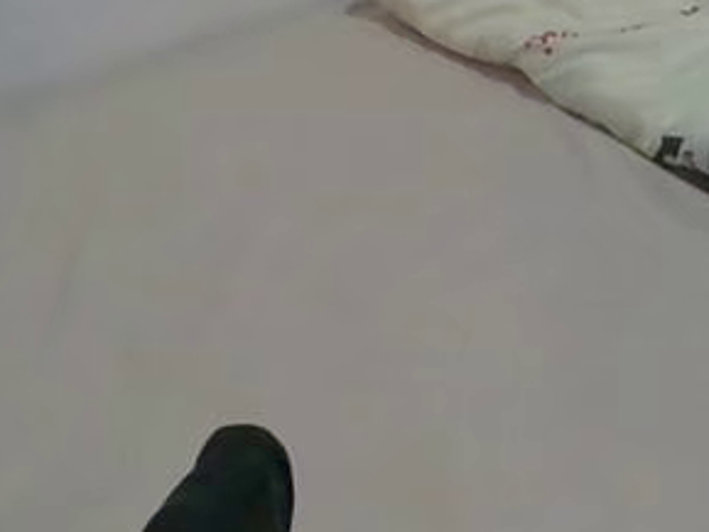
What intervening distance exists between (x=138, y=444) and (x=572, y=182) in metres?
0.376

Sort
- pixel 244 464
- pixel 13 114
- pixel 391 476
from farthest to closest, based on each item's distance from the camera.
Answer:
pixel 13 114, pixel 391 476, pixel 244 464

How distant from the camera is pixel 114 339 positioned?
63.5cm

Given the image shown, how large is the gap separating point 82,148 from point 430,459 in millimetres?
413

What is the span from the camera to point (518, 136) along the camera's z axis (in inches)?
31.59

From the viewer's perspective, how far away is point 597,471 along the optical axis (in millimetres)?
535

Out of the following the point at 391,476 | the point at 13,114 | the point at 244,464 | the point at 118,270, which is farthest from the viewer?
the point at 13,114

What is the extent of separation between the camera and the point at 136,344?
0.630 metres

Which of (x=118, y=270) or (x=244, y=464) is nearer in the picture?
(x=244, y=464)

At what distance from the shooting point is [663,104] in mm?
749

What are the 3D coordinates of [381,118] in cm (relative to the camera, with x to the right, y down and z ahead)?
(2.3, -12.0, 82.7)

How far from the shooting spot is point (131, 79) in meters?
0.882

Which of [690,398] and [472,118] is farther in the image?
[472,118]

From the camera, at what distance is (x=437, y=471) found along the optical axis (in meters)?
0.540

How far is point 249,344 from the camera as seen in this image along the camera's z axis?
0.627m

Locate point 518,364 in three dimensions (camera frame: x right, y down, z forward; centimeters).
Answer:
(10.0, 6.0, 60.3)

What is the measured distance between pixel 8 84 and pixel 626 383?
569 mm

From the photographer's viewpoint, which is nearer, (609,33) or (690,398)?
(690,398)

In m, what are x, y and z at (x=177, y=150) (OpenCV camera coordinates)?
(-0.136, -0.089, 0.799)

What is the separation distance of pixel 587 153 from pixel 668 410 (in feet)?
0.894

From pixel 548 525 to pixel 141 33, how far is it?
0.588 metres

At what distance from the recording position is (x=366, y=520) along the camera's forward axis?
1.691ft

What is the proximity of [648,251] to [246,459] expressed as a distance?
0.626 m
